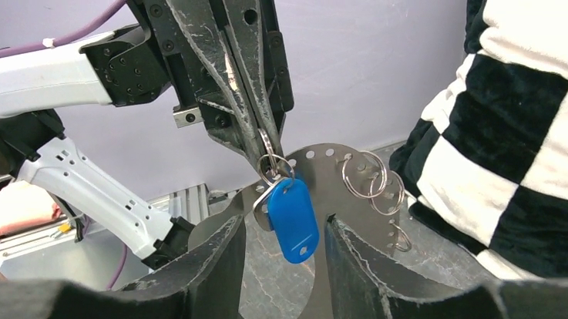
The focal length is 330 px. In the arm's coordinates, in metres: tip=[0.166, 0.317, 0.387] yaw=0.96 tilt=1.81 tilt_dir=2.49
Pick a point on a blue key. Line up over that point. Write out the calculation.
Blue key: pixel (290, 210)
Going straight down, the gripper lands at: (284, 221)
Gap right in the picture ≈ 0.004 m
Gap up in the picture ≈ -0.002 m
Picture right, in the arm's axes = (cos(yaw), sin(yaw)) = (cos(0.96), sin(0.96)) = (0.574, 0.819)
Picture up, in the arm's axes = (-sin(yaw), cos(yaw)) = (-0.819, 0.574)
Move = gap right · picture right + gap up · picture up = 0.004 · (0.574, 0.819) + (-0.002) · (-0.819, 0.574) = (0.004, 0.002) m
Target = tip + move = (0.166, 0.317) + (0.004, 0.002) = (0.170, 0.319) m
Length of the move = √(0.004² + 0.002²) = 0.004 m
Lined up before the move (within 0.02 m)? 0.004 < 0.02, so yes
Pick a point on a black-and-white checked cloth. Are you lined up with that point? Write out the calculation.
Black-and-white checked cloth: pixel (504, 163)
Going straight down, the gripper lands at: (284, 221)
Gap right in the picture ≈ 0.282 m
Gap up in the picture ≈ 0.283 m
Picture right, in the arm's axes = (cos(yaw), sin(yaw)) = (cos(0.96), sin(0.96)) = (0.574, 0.819)
Picture up, in the arm's axes = (-sin(yaw), cos(yaw)) = (-0.819, 0.574)
Move = gap right · picture right + gap up · picture up = 0.282 · (0.574, 0.819) + 0.283 · (-0.819, 0.574) = (-0.070, 0.393) m
Target = tip + move = (0.166, 0.317) + (-0.070, 0.393) = (0.096, 0.710) m
Length of the move = √((-0.070)² + 0.393²) = 0.399 m
Lined up (within 0.02 m)? 0.399 ≥ 0.02, so no
